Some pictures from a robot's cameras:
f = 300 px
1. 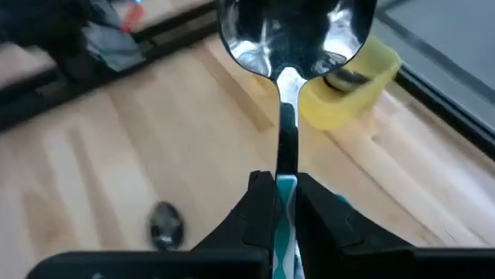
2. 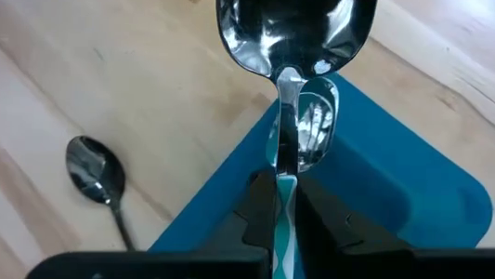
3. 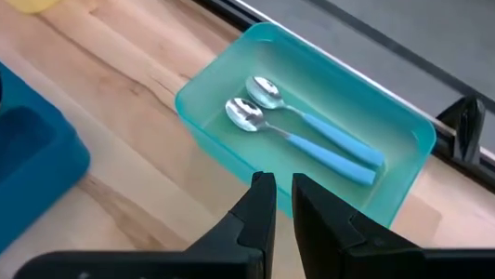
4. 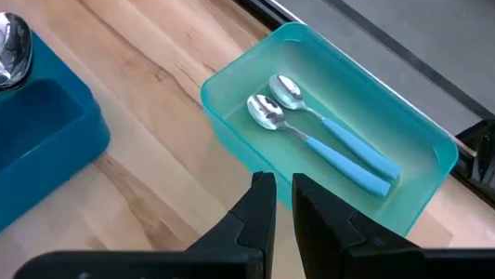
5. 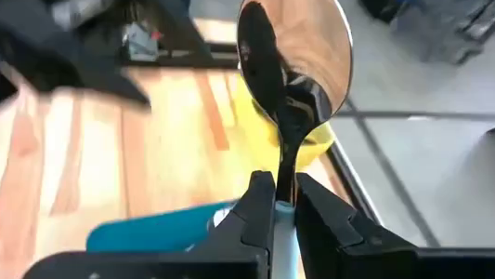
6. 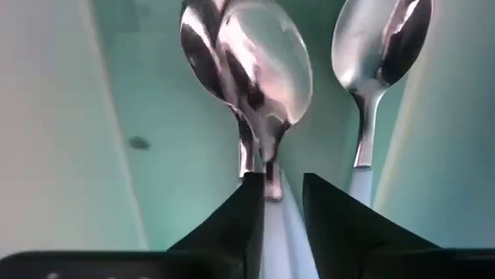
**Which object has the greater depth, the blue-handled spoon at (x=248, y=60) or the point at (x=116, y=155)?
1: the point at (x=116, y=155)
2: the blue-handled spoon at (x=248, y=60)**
1

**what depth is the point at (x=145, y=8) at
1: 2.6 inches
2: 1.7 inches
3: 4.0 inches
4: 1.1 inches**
3

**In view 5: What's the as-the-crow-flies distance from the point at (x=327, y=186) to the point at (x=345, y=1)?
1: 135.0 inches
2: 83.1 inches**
1

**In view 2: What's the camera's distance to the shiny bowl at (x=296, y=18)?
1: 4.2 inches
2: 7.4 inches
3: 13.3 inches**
1

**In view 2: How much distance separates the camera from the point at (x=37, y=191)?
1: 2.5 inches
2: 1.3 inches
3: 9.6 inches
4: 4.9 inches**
3

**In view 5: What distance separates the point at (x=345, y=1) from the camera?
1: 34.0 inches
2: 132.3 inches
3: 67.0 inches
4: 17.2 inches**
2

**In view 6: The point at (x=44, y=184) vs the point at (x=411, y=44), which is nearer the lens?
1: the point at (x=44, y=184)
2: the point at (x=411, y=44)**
2

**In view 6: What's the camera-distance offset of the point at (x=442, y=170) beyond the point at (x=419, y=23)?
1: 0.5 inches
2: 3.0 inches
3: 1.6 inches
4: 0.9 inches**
3

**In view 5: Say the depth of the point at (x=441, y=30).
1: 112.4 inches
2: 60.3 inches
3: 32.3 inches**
1

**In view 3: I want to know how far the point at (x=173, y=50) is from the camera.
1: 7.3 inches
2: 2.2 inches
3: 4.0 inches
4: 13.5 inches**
4

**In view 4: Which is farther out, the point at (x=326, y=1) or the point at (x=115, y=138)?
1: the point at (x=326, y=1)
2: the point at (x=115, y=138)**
1

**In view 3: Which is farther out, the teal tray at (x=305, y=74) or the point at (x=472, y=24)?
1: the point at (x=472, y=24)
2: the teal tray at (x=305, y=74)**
1

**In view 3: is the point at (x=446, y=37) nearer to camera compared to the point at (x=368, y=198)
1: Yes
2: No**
2

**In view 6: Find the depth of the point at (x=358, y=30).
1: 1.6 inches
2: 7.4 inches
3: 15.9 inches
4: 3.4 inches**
4

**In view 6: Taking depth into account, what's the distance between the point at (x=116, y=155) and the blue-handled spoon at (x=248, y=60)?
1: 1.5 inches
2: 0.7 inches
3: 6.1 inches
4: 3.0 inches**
4

